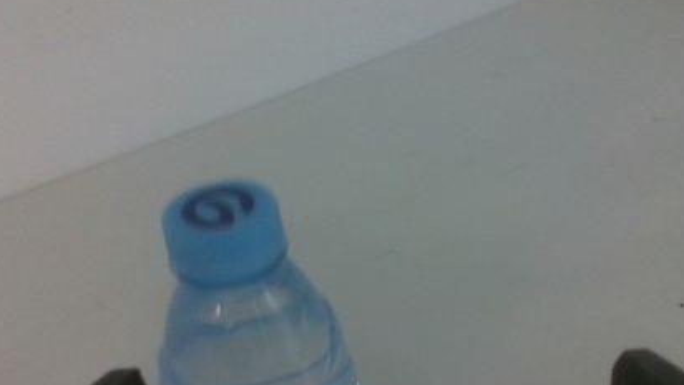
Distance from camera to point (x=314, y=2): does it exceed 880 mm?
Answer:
No.
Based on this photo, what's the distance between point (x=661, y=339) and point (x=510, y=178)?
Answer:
158 mm.
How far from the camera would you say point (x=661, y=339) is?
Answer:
362 mm.
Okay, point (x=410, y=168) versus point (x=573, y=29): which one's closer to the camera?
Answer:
Point (x=410, y=168).
